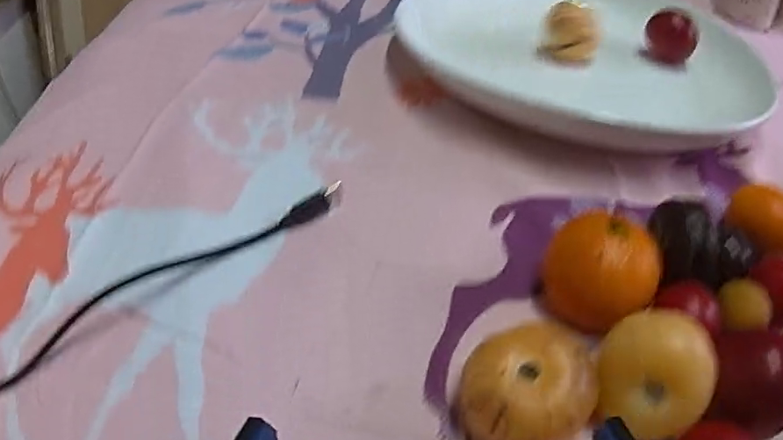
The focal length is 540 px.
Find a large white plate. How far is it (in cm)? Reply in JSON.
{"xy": [472, 27], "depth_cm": 35.3}
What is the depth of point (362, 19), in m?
0.376
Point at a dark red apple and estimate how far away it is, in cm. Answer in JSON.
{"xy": [759, 388], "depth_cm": 15.3}
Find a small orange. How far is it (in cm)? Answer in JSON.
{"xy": [604, 257], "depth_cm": 18.3}
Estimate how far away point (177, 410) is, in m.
0.172
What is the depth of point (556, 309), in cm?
20.8
